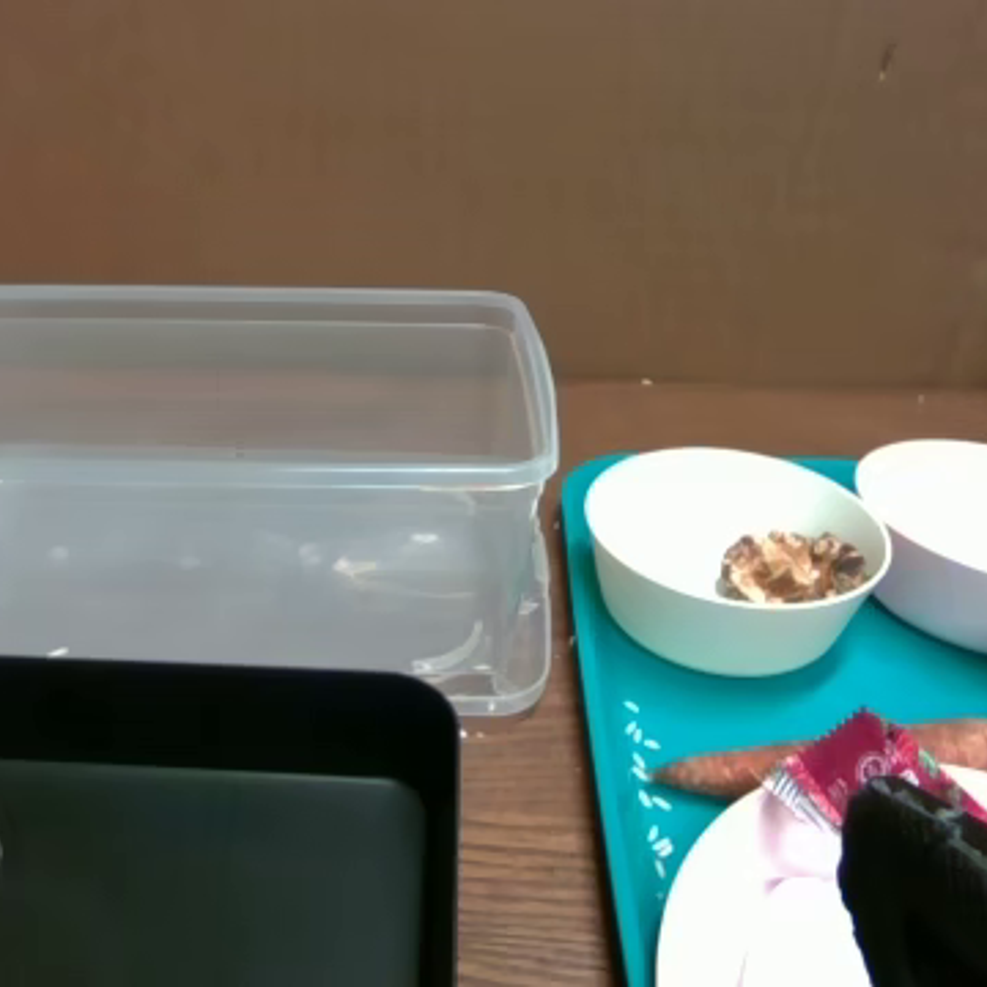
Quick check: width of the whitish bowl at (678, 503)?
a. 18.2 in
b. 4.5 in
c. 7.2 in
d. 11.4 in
b.

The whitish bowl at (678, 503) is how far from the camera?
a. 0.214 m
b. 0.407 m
b.

